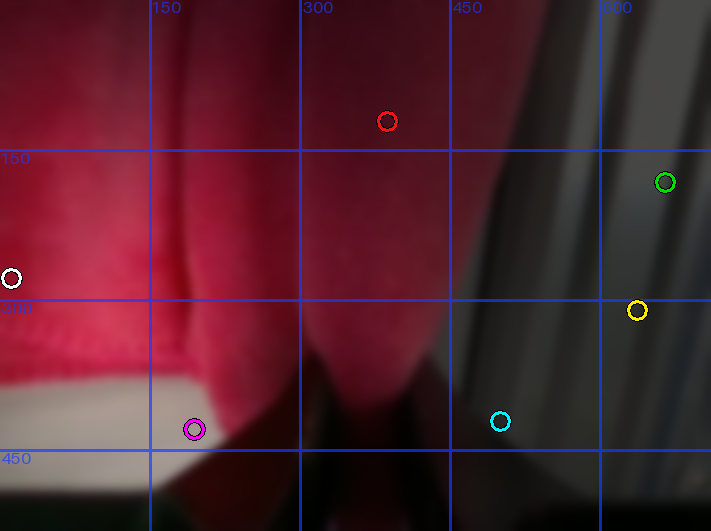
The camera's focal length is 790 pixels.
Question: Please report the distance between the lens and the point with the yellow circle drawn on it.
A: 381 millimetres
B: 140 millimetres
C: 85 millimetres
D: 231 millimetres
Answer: D

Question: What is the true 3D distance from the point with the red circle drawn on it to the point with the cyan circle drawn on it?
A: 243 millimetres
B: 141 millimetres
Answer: B

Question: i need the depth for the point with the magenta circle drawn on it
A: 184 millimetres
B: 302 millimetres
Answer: A

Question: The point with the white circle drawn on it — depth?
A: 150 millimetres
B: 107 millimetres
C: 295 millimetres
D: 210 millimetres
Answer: A

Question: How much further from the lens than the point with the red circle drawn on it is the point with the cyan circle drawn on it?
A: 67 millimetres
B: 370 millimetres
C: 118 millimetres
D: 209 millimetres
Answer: C

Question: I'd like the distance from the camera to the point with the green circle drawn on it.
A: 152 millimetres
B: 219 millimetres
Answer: B

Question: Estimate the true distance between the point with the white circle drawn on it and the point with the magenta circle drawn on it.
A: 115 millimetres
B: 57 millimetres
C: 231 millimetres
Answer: B

